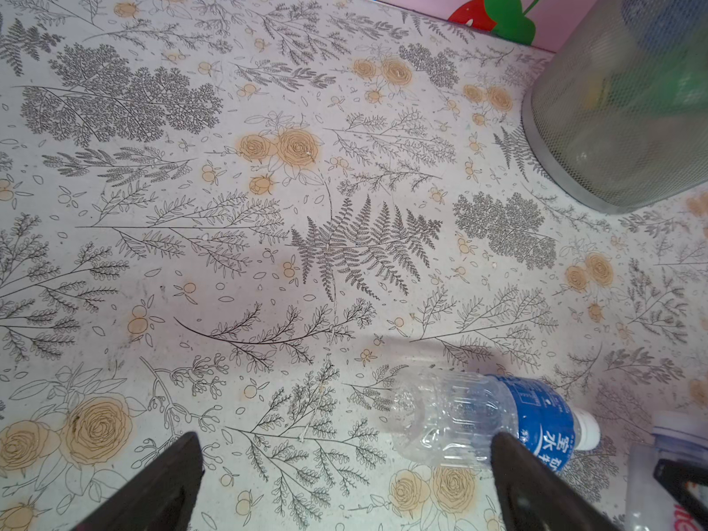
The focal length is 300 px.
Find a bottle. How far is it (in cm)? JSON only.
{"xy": [451, 410], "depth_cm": 19.5}
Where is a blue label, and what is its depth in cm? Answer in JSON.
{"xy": [545, 415], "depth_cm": 20.2}
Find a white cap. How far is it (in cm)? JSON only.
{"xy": [589, 428], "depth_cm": 22.8}
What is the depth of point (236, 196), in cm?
26.5
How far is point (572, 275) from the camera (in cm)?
32.7
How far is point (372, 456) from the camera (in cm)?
22.7
